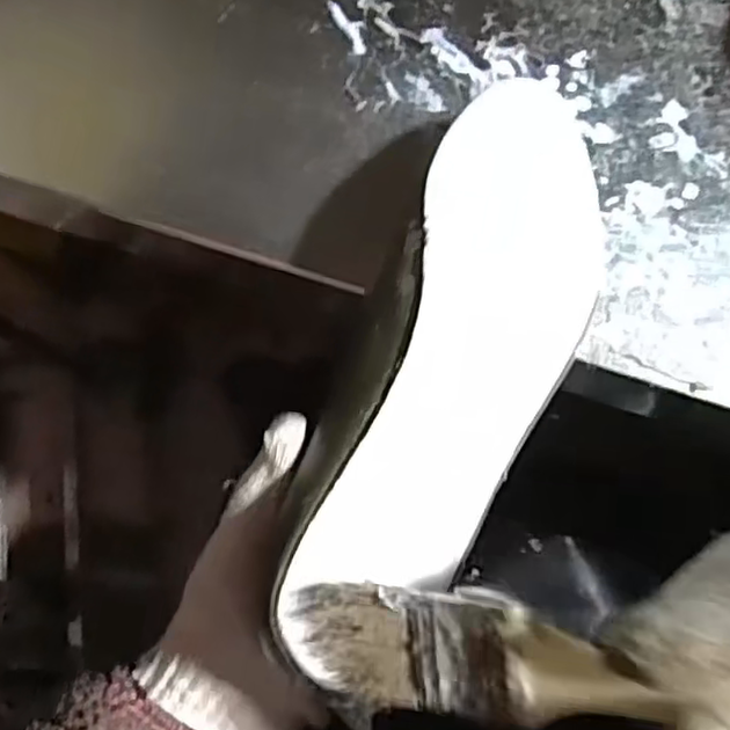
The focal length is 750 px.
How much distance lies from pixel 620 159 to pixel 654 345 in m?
0.10

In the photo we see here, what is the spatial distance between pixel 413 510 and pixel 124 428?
0.85m

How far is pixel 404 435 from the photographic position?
0.884 ft

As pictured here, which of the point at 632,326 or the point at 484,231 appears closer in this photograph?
the point at 484,231

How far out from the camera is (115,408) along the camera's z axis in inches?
41.19

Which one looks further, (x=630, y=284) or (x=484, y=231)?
(x=630, y=284)

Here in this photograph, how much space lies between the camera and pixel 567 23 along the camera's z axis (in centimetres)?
39.5

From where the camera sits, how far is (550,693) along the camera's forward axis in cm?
19.7

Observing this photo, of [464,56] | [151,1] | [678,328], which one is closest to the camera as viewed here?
[678,328]

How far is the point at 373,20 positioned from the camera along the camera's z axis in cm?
39.8

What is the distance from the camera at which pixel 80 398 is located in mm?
1067

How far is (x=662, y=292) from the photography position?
0.35 metres

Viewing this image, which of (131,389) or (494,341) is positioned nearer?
(494,341)

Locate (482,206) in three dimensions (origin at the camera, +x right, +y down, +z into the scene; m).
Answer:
(0.048, -0.064, 0.305)

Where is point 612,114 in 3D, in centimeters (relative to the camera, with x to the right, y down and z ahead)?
(12.4, -12.6, 37.7)

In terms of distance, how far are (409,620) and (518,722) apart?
40 mm

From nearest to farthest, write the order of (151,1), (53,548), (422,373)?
(422,373) → (151,1) → (53,548)

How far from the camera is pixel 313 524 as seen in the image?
0.26 meters

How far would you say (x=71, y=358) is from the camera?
1.07 meters

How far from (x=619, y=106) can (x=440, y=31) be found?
0.10 metres

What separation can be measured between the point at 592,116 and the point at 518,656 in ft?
0.91

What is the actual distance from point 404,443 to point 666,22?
0.28m

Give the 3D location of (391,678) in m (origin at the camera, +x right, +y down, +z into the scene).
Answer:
(0.008, 0.094, 0.224)
